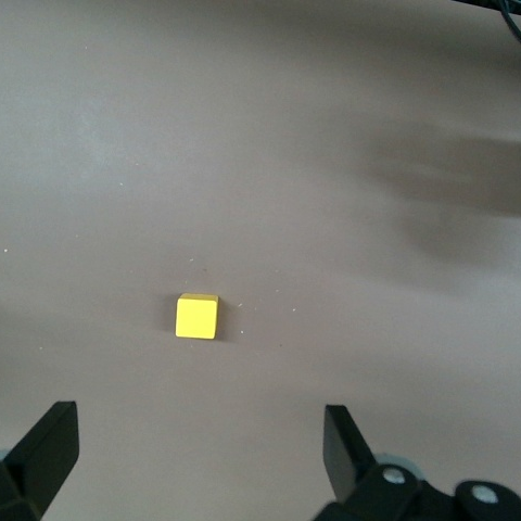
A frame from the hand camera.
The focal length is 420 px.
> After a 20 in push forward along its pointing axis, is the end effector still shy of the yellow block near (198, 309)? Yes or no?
No
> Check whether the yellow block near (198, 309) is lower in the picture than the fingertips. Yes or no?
No
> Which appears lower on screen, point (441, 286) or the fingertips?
The fingertips
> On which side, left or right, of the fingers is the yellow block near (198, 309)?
left
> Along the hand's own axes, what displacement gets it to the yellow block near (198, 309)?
1.2 in left, 1.7 in down, 14.4 in forward
